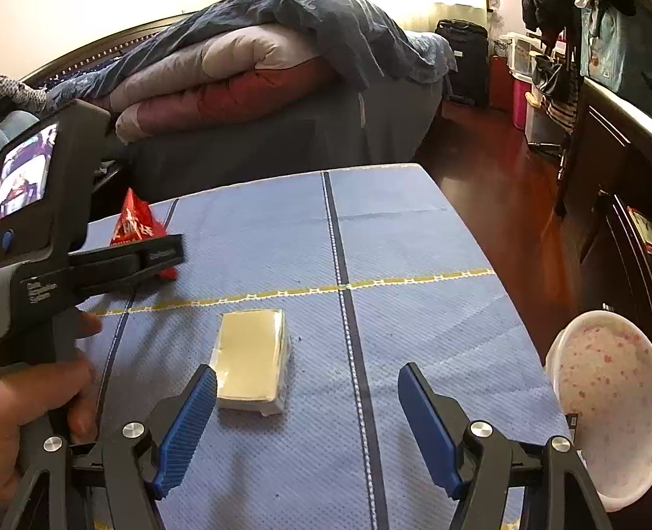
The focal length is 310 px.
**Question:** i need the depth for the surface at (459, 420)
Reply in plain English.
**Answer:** Maybe 3.0 inches.

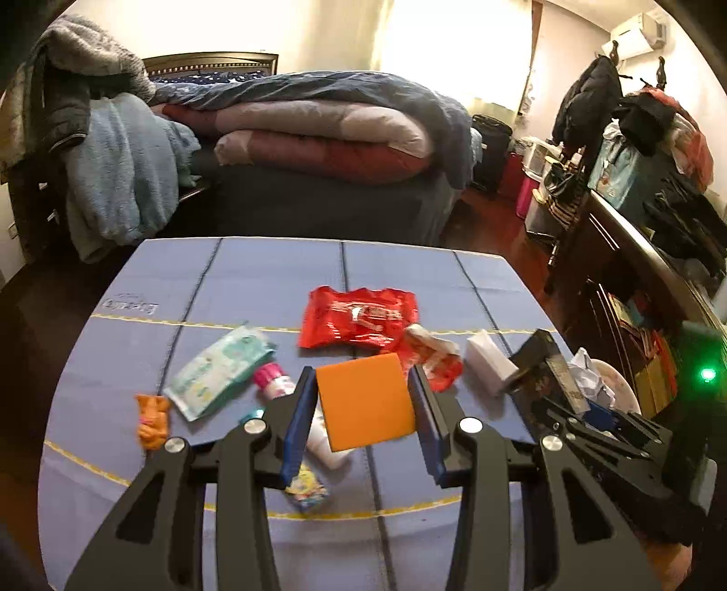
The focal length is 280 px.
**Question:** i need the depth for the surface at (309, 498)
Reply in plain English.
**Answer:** Maybe 5.3 inches.

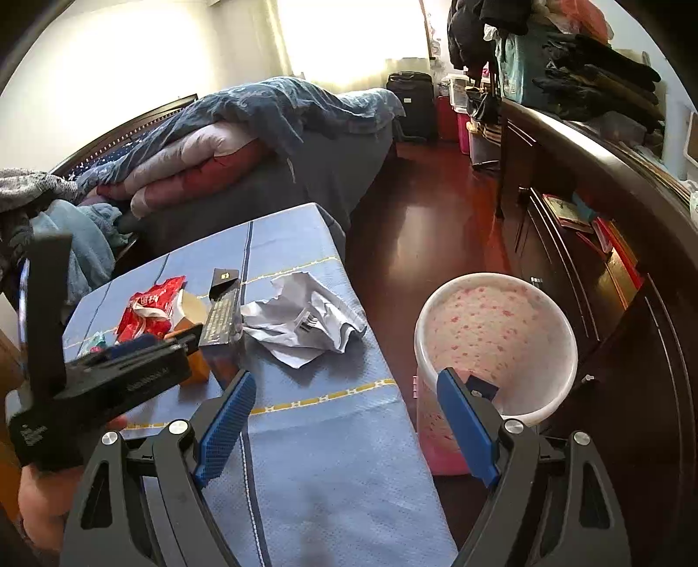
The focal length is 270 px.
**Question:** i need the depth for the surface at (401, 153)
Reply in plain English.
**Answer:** Maybe 79.6 inches.

